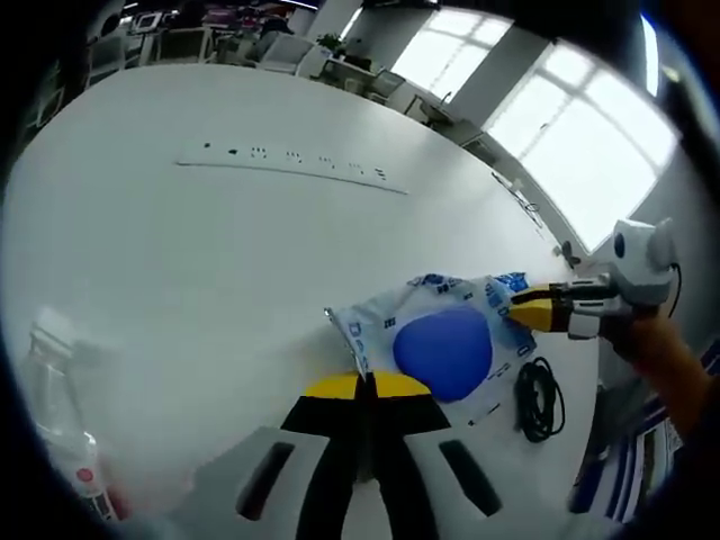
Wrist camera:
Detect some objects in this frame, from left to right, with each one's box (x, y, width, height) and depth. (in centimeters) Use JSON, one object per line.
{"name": "white power strip", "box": [176, 140, 232, 55], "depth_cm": 18.2}
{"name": "office chair", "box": [364, 70, 41, 35], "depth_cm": 221.1}
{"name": "black coiled cable", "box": [514, 357, 52, 86], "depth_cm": 21.2}

